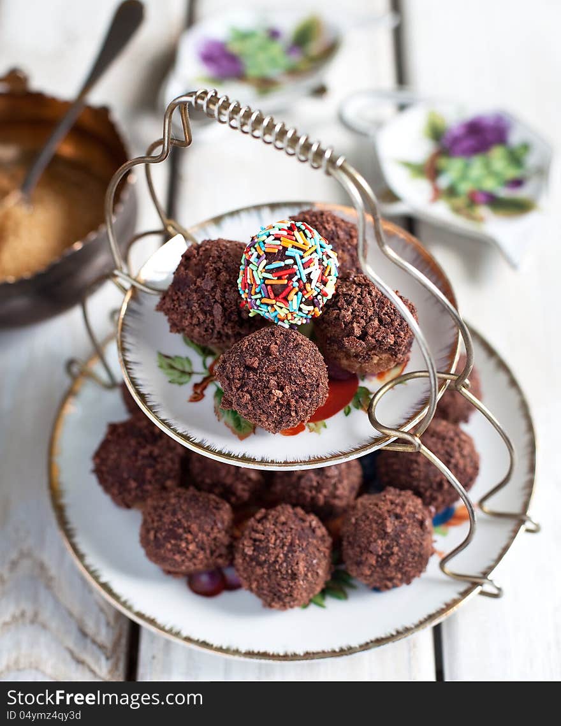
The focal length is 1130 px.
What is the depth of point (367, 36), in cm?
70.5
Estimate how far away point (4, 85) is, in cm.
61.5
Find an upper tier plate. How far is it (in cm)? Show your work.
Pixel: (260, 443)
Endpoints: (123, 370), (457, 347)
Apparent size = √((457 - 123)² + (370 - 347)²) = 335 px
Real size ≈ 12.8 cm
Distance from the camera = focal length × real size / apparent size = 1130 × 12.8 / 335 = 43.2 cm
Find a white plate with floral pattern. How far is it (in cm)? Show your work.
Pixel: (238, 607)
Endpoints: (71, 545), (514, 538)
Apparent size = √((514 - 71)² + (545 - 538)²) = 443 px
Real size ≈ 19.0 cm
Distance from the camera = focal length × real size / apparent size = 1130 × 19.0 / 443 = 48.5 cm
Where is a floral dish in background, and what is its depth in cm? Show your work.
Pixel: (459, 167)
Endpoints: (345, 102), (544, 215)
Apparent size = √((544 - 345)² + (215 - 102)²) = 229 px
Real size ≈ 12.5 cm
Distance from the camera = focal length × real size / apparent size = 1130 × 12.5 / 229 = 61.7 cm
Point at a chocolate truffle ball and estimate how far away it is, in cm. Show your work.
Pixel: (273, 377)
Endpoints: (215, 371), (326, 385)
Apparent size = √((326 - 215)² + (385 - 371)²) = 112 px
Real size ≈ 4.0 cm
Distance from the camera = focal length × real size / apparent size = 1130 × 4.0 / 112 = 40.4 cm
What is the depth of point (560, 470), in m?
0.538
